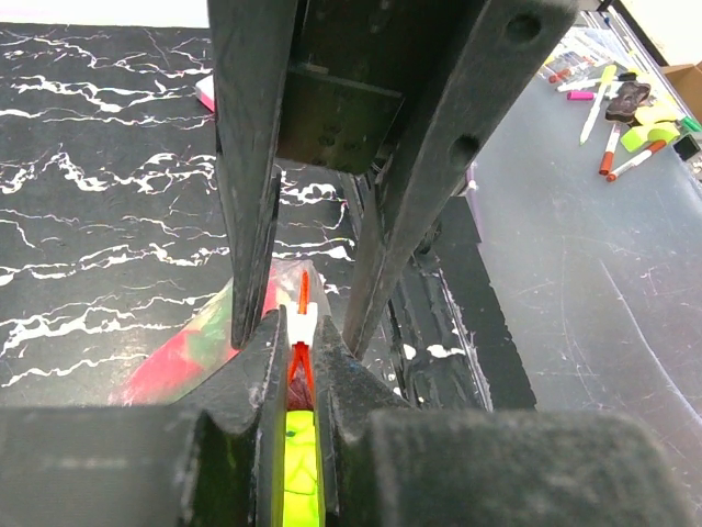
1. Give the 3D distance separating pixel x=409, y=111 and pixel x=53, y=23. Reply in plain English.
58.3 cm or so.
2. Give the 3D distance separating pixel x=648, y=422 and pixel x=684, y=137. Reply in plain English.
44.5 cm or so.
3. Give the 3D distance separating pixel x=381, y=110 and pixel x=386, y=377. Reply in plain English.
32.2 cm or so.
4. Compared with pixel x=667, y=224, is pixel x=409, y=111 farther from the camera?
nope
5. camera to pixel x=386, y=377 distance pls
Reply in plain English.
It's 44.0 cm away.
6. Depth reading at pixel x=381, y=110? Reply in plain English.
It's roughly 15.8 cm from the lens.
